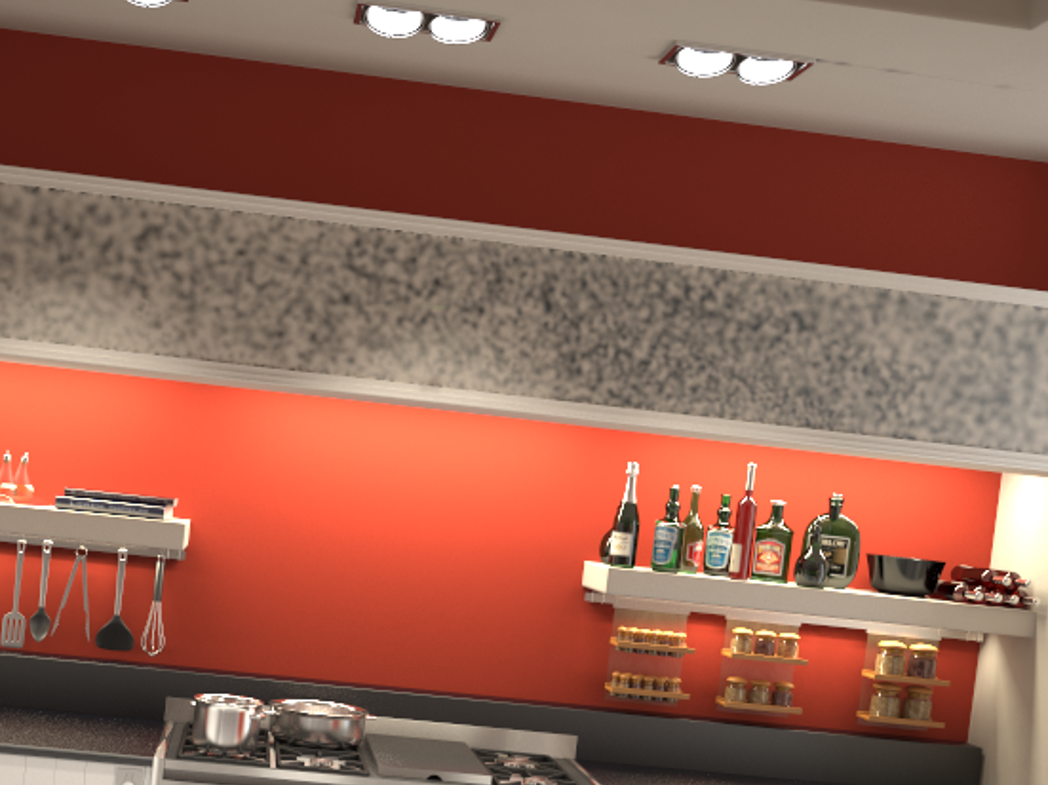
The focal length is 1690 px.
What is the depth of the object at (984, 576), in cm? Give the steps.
Endpoints: (950, 572), (1017, 581)
Real size ≈ 21.7 cm
Apparent size = √((1017 - 950)² + (581 - 572)²) = 68 px
Distance = focal length × real size / apparent size = 1690 × 21.7 / 68 = 539.3 cm
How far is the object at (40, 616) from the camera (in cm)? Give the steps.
Endpoints: (43, 540), (43, 640)
Real size ≈ 31.6 cm
Apparent size = 640 - 540 = 100 px
Distance = focal length × real size / apparent size = 1690 × 31.6 / 100 = 534.0 cm
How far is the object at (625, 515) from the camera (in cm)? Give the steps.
Endpoints: (634, 461), (619, 566)
Real size ≈ 33.1 cm
Apparent size = √((634 - 619)² + (566 - 461)²) = 106 px
Distance = focal length × real size / apparent size = 1690 × 33.1 / 106 = 527.7 cm
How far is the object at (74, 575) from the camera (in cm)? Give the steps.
Endpoints: (84, 546), (50, 634)
Real size ≈ 30.1 cm
Apparent size = √((84 - 50)² + (634 - 546)²) = 94 px
Distance = focal length × real size / apparent size = 1690 × 30.1 / 94 = 541.2 cm
